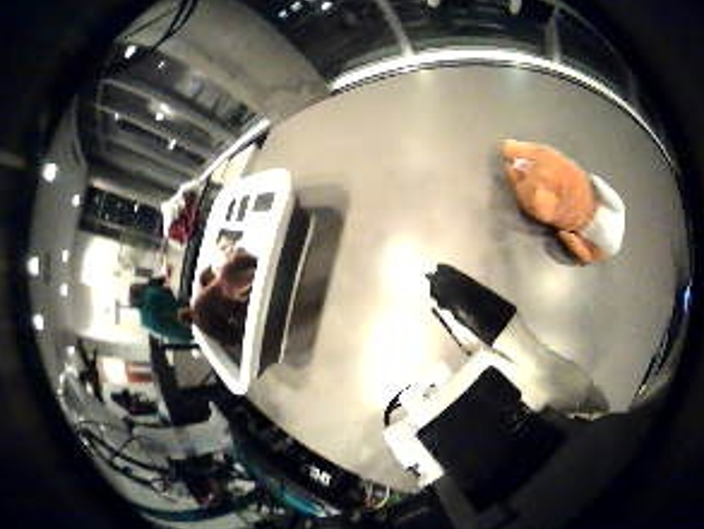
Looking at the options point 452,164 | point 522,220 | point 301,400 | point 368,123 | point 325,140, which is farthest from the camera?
point 325,140

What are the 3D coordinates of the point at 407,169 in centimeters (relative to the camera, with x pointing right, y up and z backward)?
(9.5, 16.6, -28.6)

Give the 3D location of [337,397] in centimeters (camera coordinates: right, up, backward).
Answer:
(-2.7, -23.3, -27.3)

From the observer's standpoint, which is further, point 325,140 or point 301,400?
point 325,140

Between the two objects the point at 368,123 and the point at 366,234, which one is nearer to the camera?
the point at 366,234

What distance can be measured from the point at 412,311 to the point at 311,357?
206mm

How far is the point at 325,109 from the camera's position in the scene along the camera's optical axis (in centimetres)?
44.9

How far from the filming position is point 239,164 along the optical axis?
1642mm

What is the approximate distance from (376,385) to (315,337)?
0.443 ft

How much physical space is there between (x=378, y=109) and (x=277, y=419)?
0.780 metres

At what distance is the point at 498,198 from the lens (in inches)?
8.08

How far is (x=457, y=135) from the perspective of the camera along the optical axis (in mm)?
246

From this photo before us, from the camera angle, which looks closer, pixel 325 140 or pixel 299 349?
pixel 299 349

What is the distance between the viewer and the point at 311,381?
1.003 ft

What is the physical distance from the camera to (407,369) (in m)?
0.231

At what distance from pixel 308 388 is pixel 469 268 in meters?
0.349

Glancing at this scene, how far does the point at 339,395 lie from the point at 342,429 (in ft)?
0.239

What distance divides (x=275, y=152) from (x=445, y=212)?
586 millimetres

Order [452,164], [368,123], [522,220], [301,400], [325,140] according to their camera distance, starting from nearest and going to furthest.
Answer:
[522,220] → [452,164] → [301,400] → [368,123] → [325,140]

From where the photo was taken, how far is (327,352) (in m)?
0.300

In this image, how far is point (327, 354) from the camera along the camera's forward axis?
0.298 metres

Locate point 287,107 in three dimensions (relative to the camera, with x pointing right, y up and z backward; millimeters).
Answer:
(-497, 1170, -1033)

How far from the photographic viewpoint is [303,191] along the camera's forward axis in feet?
1.338
